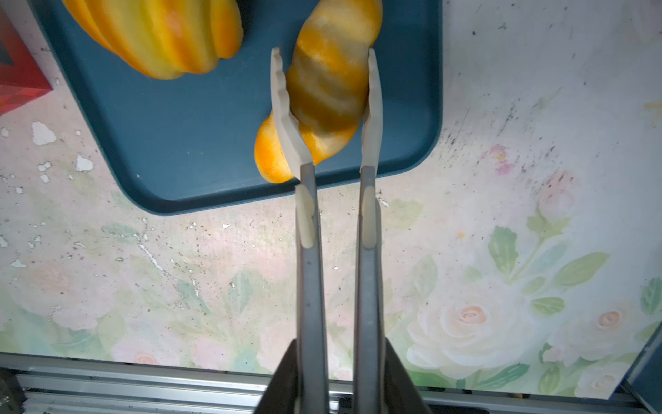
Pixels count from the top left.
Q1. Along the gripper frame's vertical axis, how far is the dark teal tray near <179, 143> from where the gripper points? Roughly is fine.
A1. Up by 5 centimetres

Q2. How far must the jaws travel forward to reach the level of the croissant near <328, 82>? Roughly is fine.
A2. ~9 centimetres

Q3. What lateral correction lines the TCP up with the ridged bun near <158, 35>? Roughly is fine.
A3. Left by 9 centimetres

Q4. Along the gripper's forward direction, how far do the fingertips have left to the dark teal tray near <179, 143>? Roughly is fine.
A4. ~14 centimetres

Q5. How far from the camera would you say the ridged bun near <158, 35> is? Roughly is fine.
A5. ~12 centimetres

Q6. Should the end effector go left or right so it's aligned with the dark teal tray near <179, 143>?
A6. Left

